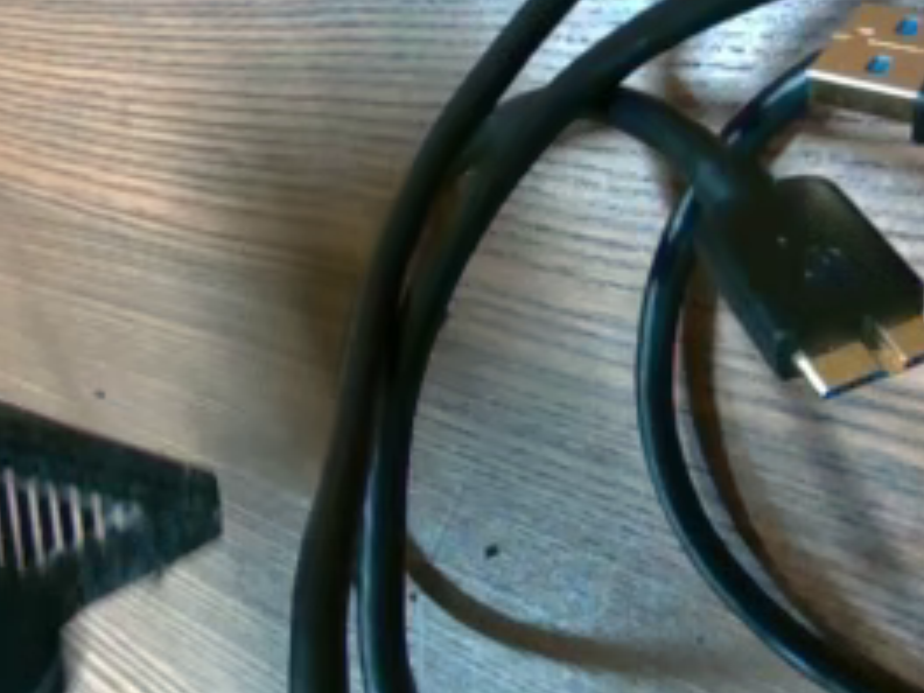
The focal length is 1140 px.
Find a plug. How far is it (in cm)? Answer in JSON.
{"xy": [820, 288], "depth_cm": 12.4}
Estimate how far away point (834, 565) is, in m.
0.16
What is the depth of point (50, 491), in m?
0.23
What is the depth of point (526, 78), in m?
0.18
